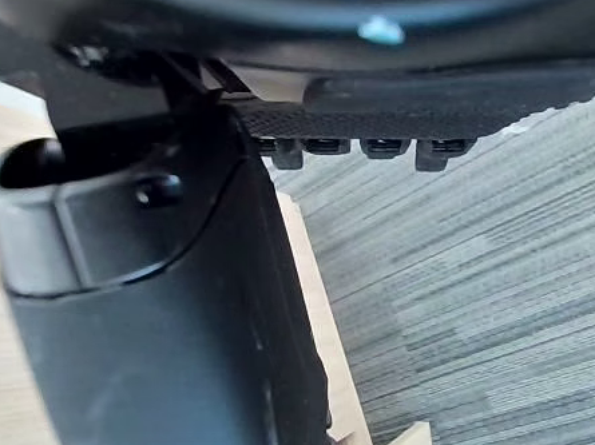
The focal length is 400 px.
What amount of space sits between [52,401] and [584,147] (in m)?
0.690

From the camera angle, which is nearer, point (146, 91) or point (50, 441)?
point (146, 91)

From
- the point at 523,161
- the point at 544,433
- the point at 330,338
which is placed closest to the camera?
the point at 544,433

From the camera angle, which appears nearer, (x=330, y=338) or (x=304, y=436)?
(x=304, y=436)

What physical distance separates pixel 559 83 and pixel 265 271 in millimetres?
54

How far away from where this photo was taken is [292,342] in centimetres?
7.0

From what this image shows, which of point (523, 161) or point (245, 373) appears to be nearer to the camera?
point (245, 373)

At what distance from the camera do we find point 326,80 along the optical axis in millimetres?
62

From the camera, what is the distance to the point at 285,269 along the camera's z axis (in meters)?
0.075

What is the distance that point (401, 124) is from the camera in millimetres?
87

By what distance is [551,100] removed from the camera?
65 millimetres

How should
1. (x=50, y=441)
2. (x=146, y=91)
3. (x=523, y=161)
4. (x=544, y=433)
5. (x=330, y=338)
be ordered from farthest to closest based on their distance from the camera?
(x=330, y=338) > (x=523, y=161) > (x=544, y=433) > (x=50, y=441) > (x=146, y=91)

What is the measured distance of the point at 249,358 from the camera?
0.062m

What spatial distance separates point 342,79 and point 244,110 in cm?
2.1

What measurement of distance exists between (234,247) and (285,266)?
1.6 cm

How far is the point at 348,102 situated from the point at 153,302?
0.045 m

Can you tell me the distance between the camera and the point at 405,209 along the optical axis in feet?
2.350

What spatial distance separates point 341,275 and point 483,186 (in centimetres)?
30.1

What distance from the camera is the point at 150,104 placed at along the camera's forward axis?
0.184ft

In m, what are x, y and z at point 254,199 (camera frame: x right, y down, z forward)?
(-0.007, -0.004, 0.066)

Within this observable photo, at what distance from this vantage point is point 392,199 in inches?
28.96

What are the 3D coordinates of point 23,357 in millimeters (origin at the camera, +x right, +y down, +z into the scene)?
(-213, 106, 323)

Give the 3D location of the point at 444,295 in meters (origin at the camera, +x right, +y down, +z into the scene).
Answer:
(0.244, 0.123, 0.653)
